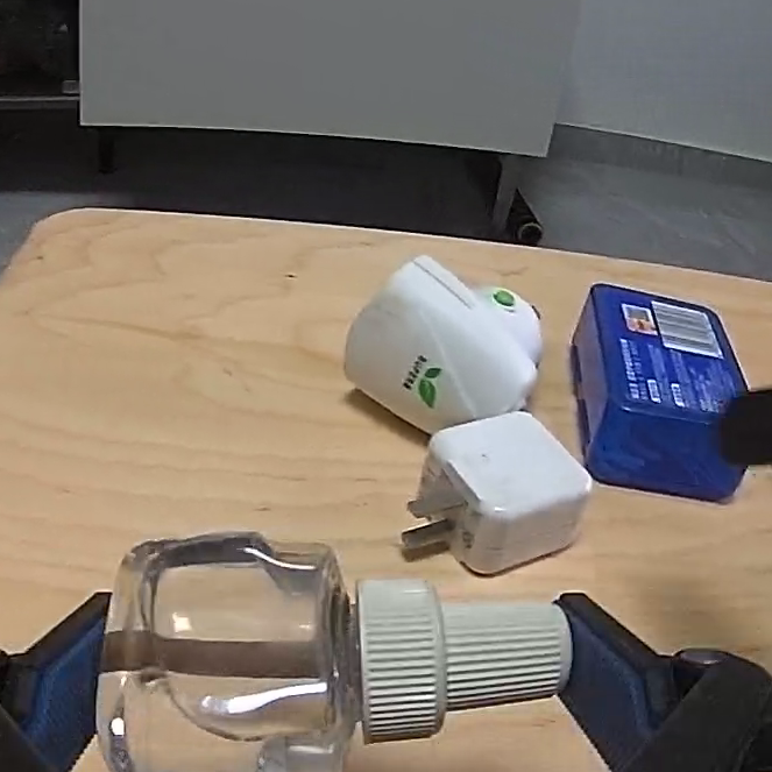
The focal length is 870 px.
If the gripper picked up the blue box at pixel (656, 387), would it bring it closer to the camera or farther from the camera to place it at the TV cabinet at pixel (324, 61)?
Answer:
farther
Is the white square charger wider than a width of 1 in? Return a boolean.
Answer:
true
From the white square charger, which vertical direction in the image leads to the TV cabinet at pixel (324, 61)? Say up or down.
Answer:
up
On screen, must the blue box at pixel (656, 387) move down or up to reach the TV cabinet at pixel (324, 61)?
Answer:
up
camera-relative depth of the white square charger versus the TV cabinet at pixel (324, 61): closer or farther?
Answer:
closer
In which horizontal direction must the white square charger be translated to be centred in the frame?
Answer:
left
Horizontally in the photo, is the path from the TV cabinet at pixel (324, 61) to the blue box at pixel (656, 387) to the right or to the left?
Answer:
right
